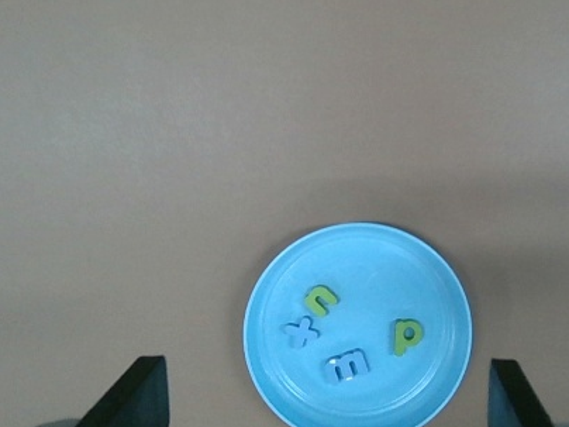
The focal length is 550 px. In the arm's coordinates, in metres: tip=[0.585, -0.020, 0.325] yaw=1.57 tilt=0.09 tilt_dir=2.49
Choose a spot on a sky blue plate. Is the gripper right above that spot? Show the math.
Sky blue plate: pixel (359, 331)
Spot straight below the gripper: (332, 246)
Offset right in the picture ≈ 0.023 m
Offset up in the picture ≈ -0.079 m
Picture right, in the arm's axes = (cos(yaw), sin(yaw)) = (cos(1.57), sin(1.57)) = (0.001, 1.000)
Picture up, in the arm's axes = (-sin(yaw), cos(yaw)) = (-1.000, 0.001)
Move = offset right × picture right + offset up × picture up = 0.023 × (0.001, 1.000) + (-0.079) × (-1.000, 0.001) = (0.079, 0.023) m
Target = tip + move = (0.585, -0.020) + (0.079, 0.023) = (0.664, 0.003) m
Length of the move = √(0.079² + 0.023²) = 0.082 m
Lined up (within 0.02 m)? 0.082 ≥ 0.02, so no
